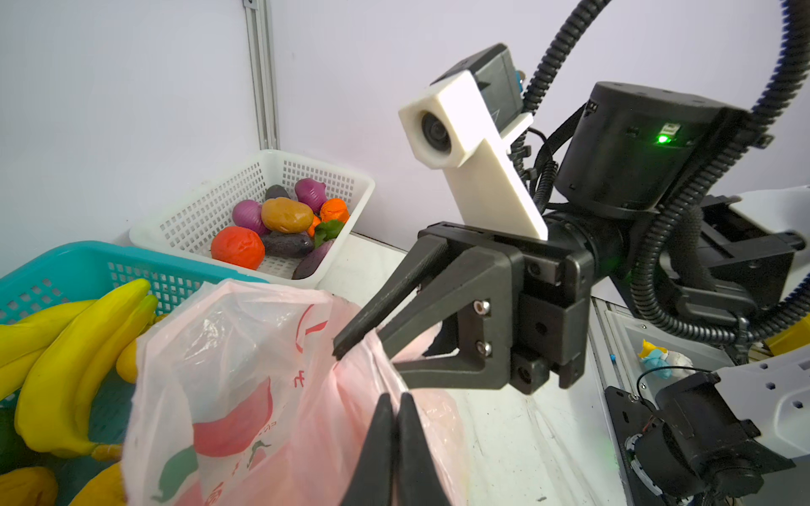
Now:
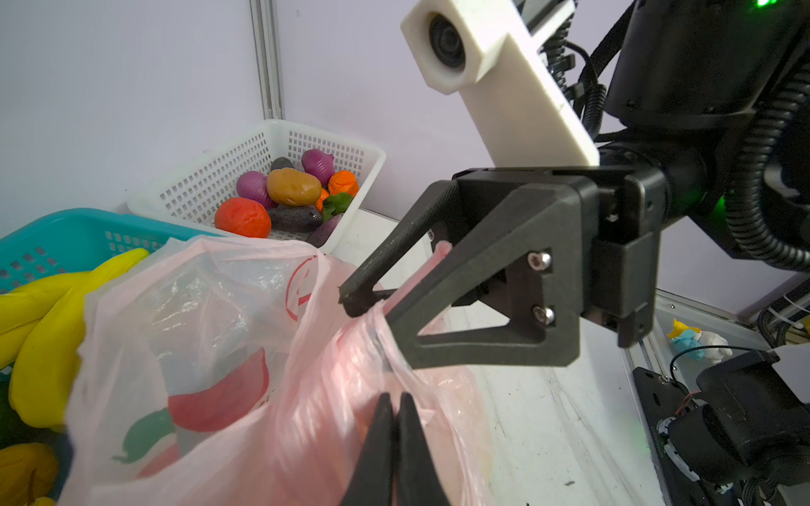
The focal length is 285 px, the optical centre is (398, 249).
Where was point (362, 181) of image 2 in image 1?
[352, 209]
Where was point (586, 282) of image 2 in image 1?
[514, 327]
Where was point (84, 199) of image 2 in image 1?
[88, 231]
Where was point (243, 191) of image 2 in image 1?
[238, 219]
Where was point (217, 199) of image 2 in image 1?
[213, 227]
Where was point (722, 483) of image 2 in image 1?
[682, 496]
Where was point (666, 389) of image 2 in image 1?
[635, 407]
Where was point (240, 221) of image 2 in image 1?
[235, 249]
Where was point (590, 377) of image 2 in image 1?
[564, 396]
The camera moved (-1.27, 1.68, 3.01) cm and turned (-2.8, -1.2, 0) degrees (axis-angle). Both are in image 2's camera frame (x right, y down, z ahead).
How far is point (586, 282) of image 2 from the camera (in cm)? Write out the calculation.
In image 1: (514, 327)
Lens distortion: small
Corrected for the turn = (514, 327) rotated by (2.8, 1.2, 0) degrees = (520, 313)
Shift in x = 520 - 586 = -66 px
Pixels from centre = 520 - 398 = 122 px
Depth = (focal length * move right - pixels from centre * move ahead) / shift = (285 * (-1.27) - 122 * 3.01) / (-66) = (-361.95 - 367.22) / (-66) = -729.17 / (-66) = 11.0 cm
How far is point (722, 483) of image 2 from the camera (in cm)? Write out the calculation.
In image 1: (682, 496)
Lens distortion: small, but non-square pixels can throw off triangulation
Depth: about 30.6 cm
